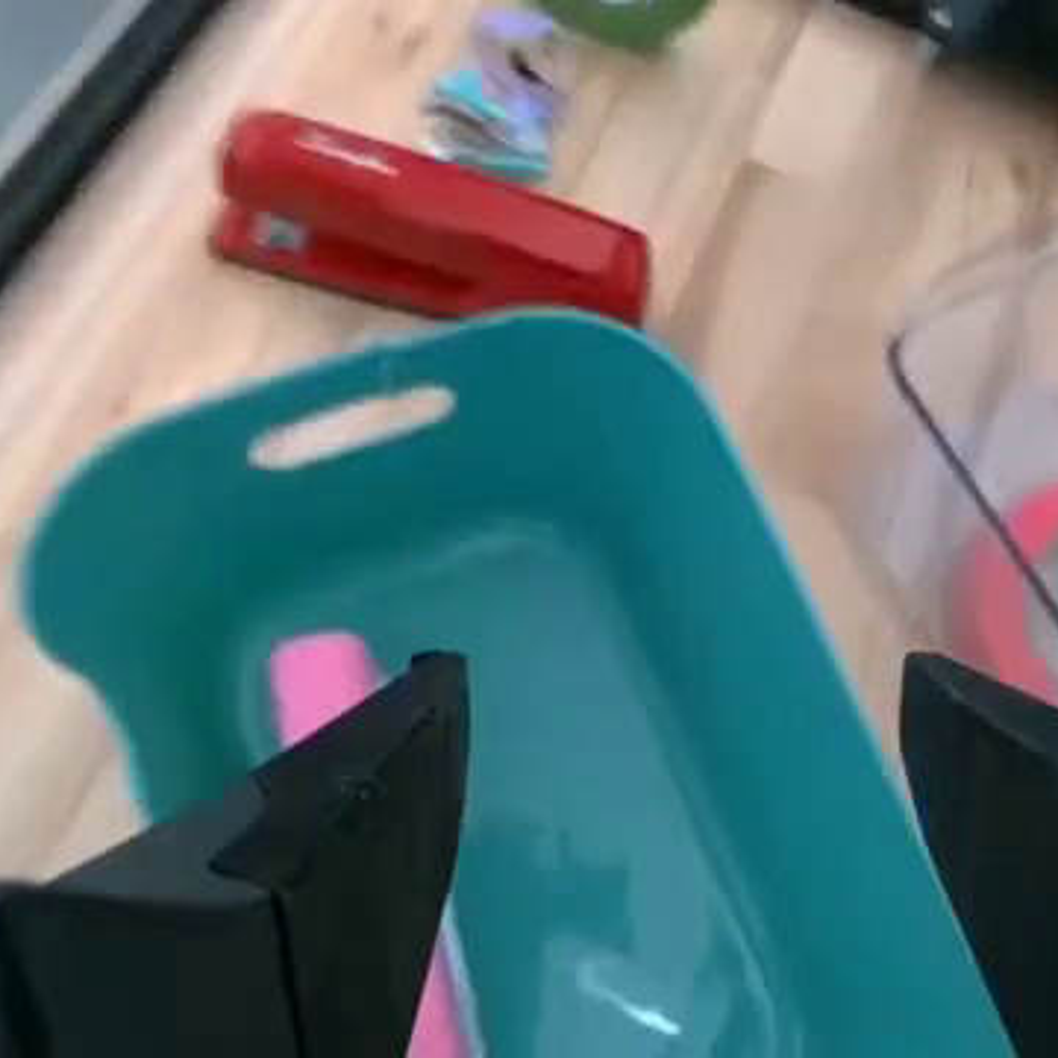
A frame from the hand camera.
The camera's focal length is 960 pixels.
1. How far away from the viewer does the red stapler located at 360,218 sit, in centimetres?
35.6 centimetres.
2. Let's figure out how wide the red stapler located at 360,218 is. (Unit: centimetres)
6.0 centimetres.
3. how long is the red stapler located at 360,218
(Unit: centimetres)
16.4 centimetres.
